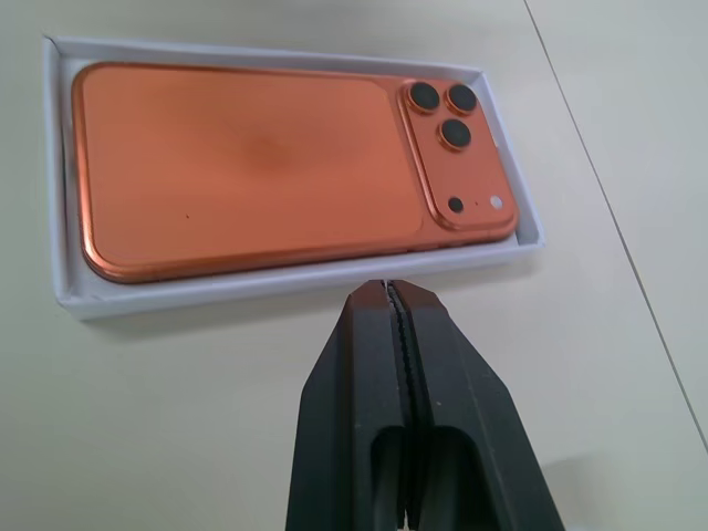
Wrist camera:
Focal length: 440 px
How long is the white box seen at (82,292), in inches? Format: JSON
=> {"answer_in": 7.8}
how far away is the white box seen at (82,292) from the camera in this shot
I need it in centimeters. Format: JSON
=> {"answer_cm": 13.7}
